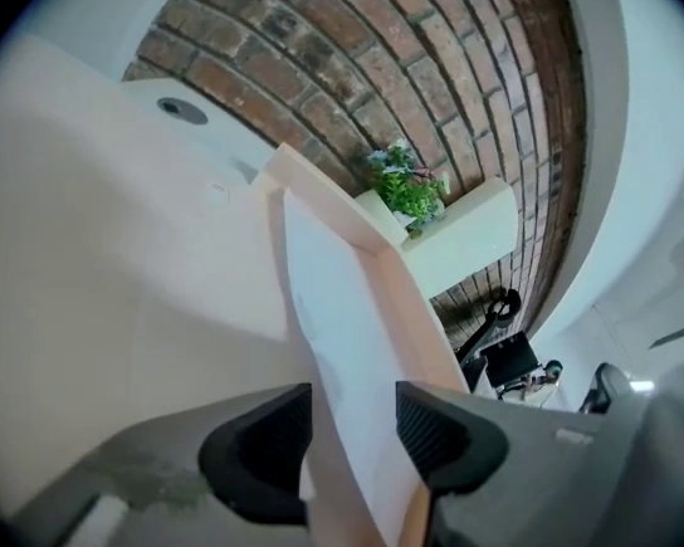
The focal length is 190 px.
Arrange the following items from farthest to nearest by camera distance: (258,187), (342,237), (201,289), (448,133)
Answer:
(448,133) → (342,237) → (258,187) → (201,289)

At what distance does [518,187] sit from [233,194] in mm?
618

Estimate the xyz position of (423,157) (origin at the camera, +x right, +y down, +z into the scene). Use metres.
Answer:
(0.151, -0.223, 0.317)

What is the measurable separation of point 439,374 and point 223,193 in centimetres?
27.1

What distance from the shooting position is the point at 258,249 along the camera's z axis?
139 mm

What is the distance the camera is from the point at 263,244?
5.74 inches

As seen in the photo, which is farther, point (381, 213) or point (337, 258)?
point (381, 213)

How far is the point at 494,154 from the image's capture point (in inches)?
12.04

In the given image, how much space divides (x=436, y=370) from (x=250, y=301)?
19.4 cm

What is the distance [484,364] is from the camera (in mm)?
980

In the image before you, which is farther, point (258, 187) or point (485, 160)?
point (485, 160)

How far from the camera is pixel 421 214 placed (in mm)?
327

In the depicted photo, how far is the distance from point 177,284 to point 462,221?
1.468ft

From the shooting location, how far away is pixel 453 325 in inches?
37.64

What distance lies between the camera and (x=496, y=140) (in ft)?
0.930

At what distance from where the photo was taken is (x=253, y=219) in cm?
15.2

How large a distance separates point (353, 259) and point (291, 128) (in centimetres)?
23.9

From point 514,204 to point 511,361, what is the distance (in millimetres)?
1710

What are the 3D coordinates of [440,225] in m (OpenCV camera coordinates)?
(0.211, -0.106, 0.376)

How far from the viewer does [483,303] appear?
81.9 centimetres

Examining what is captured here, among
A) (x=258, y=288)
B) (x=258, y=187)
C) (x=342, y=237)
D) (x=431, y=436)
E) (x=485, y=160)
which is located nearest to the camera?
(x=431, y=436)

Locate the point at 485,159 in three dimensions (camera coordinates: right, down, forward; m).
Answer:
(0.305, -0.254, 0.316)

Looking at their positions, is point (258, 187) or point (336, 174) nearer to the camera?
point (258, 187)
